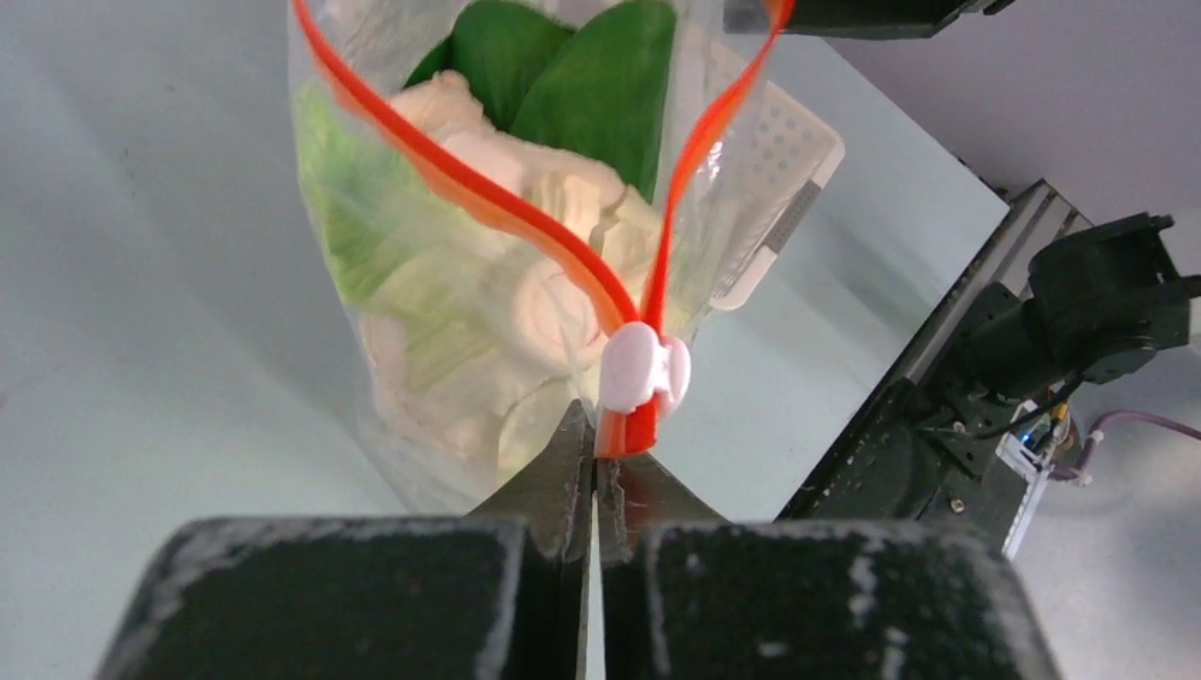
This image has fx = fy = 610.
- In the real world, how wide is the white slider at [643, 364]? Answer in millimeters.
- about 16 millimeters
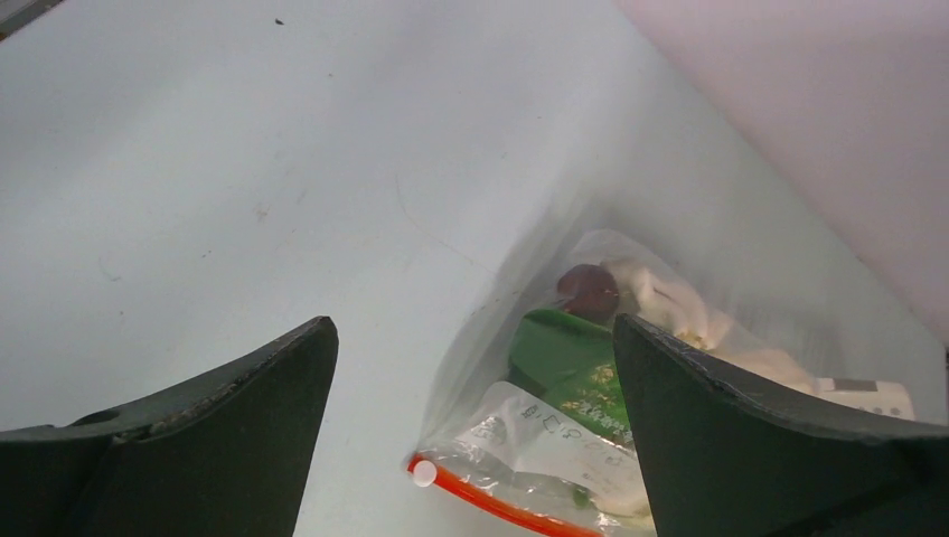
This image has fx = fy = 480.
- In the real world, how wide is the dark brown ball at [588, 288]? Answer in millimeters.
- about 52 millimeters
